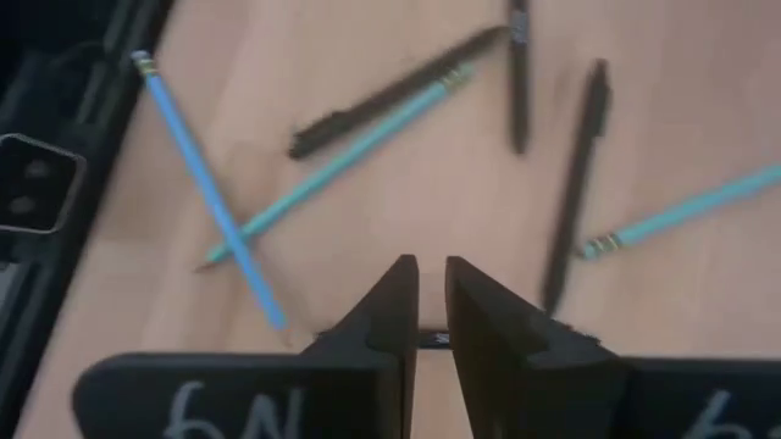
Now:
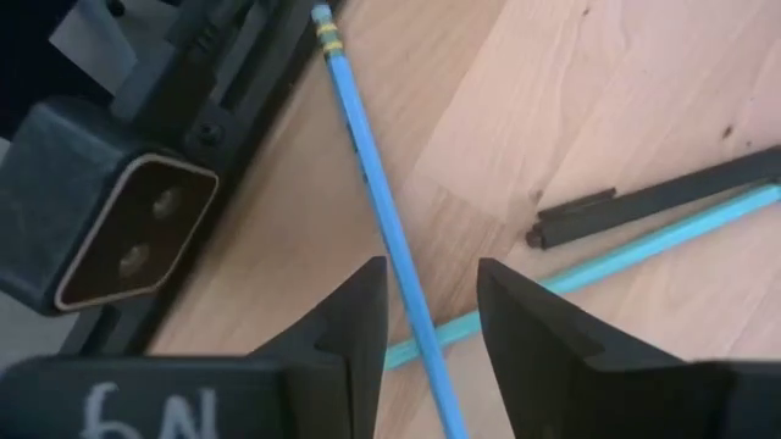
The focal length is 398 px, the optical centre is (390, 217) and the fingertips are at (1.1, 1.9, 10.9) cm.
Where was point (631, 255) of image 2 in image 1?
[356, 147]
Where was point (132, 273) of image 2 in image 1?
[22, 213]
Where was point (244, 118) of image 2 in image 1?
[101, 126]
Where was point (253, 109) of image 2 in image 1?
[106, 120]
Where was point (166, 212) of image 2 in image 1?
[40, 176]
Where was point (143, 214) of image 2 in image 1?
[20, 173]
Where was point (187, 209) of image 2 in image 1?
[61, 177]
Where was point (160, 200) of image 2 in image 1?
[35, 167]
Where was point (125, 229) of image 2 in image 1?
[8, 182]
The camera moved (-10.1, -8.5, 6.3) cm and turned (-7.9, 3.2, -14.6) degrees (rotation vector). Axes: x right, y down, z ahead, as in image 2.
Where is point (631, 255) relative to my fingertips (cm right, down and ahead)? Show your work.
Same point in image 1: (356, 147)
Lens distortion: small
With the camera's turn undone = (356, 147) rotated by (7.9, -3.2, 14.6) degrees = (359, 79)
Disparity in x = 359 − 631 = -272 px
Pixels from centre = 359 − 390 = -31 px
Depth = (focal length × move right − pixels from centre × move ahead) / disparity = (398 × (-10.1) − (-31) × 6.3) / (-272) = (-4019.8 − (-195.3)) / (-272) = -3824.5 / (-272) = 14.1 cm
Right of the camera = (x − centre x) × depth / focal length = (631 − 390) × 14.1 / 398 = 8.5 cm
Down from the camera = (y − centre y) × depth / focal length = (255 − 217) × 14.1 / 398 = 1.3 cm
Offset = (right, down, depth) − fingertips = (8.5, 1.3, 14.1) − (1.1, 1.9, 10.9) = (7.4, -0.6, 3.2) cm
Between the fingers? no
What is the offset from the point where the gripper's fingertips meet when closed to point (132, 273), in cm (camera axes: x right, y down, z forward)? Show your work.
Same point in image 1: (22, 213)
Lens distortion: small
With the camera's turn undone = (22, 213) rotated by (7.9, -3.2, 14.6) degrees = (-11, 52)
Disparity in y = 52 − 273 = -221 px
Pixels from centre = 52 − 217 = -165 px
Depth = (focal length × move down − pixels from centre × move ahead) / disparity = (398 × (-8.5) − (-165) × 6.3) / (-221) = (-3383 − (-1039.5)) / (-221) = -2343.5 / (-221) = 10.6 cm
Right of the camera = (x − centre x) × depth / focal length = (132 − 390) × 10.6 / 398 = -6.9 cm
Down from the camera = (y − centre y) × depth / focal length = (273 − 217) × 10.6 / 398 = 1.5 cm
Offset = (right, down, depth) − fingertips = (-6.9, 1.5, 10.6) − (1.1, 1.9, 10.9) = (-8.0, -0.4, -0.3) cm
Between the fingers? no
